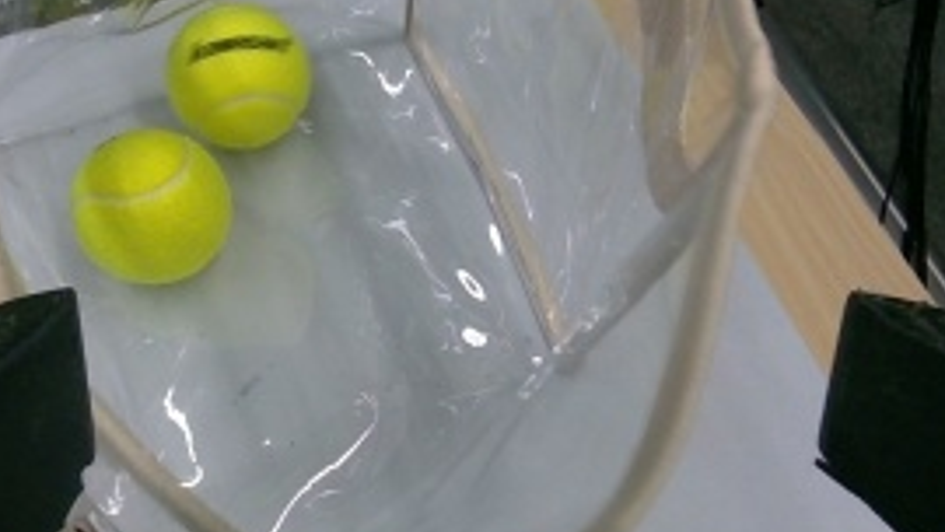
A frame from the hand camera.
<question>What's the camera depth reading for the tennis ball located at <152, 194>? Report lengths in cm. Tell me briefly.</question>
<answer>The camera sees the tennis ball located at <152, 194> at a depth of 30.4 centimetres.</answer>
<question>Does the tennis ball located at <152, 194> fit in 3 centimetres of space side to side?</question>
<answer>No</answer>
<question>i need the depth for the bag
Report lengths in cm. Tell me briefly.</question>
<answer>From where the picture was taken, the bag is about 34.1 centimetres away.</answer>
